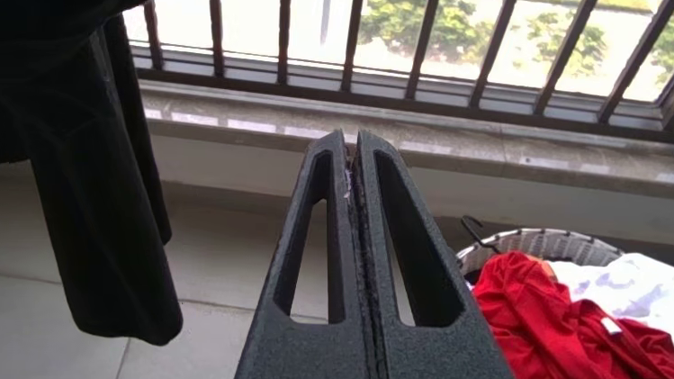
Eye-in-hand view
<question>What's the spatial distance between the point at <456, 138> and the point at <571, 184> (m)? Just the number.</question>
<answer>0.246</answer>
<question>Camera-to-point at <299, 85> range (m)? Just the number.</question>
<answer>1.171</answer>
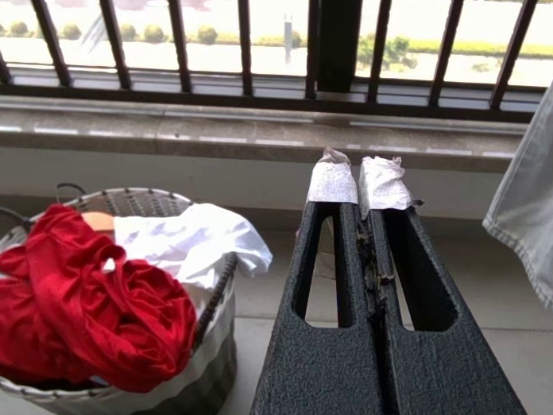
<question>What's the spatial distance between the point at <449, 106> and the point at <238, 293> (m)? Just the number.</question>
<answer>0.606</answer>
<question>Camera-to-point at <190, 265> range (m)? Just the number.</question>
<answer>0.753</answer>
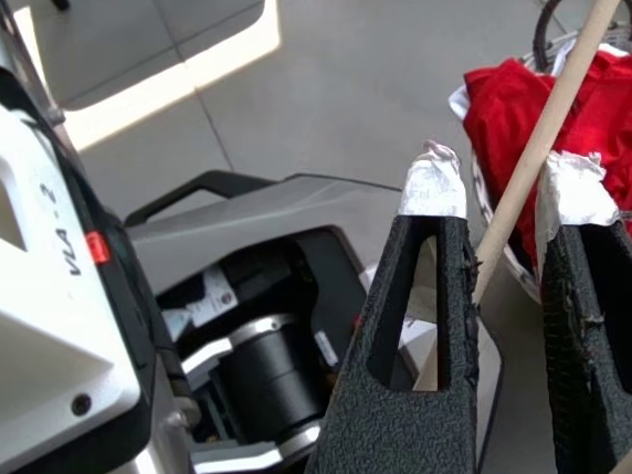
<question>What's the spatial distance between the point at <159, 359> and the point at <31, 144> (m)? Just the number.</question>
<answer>0.147</answer>
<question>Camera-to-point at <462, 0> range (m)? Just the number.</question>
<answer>1.237</answer>
